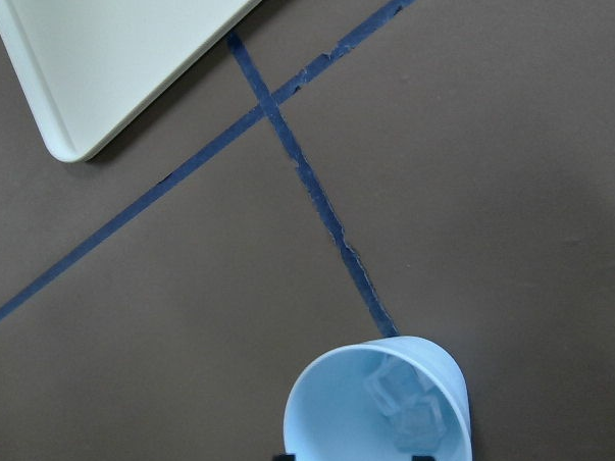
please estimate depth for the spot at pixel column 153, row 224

About 34.5 centimeters.

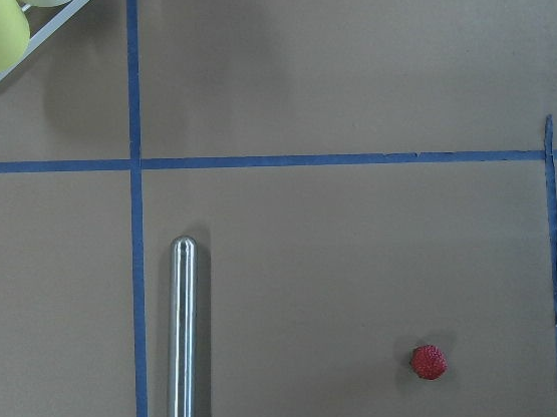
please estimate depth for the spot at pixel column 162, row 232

About 42.7 centimeters.

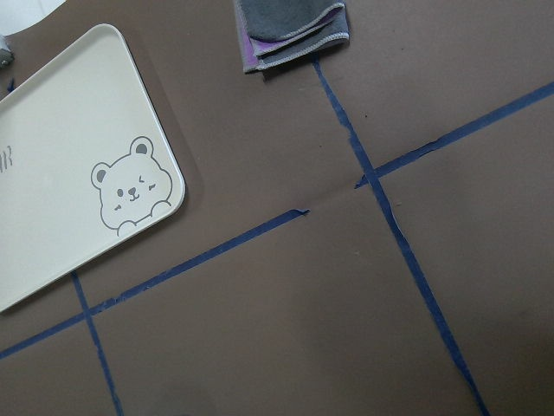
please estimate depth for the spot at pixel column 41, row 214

About 54.2 centimeters.

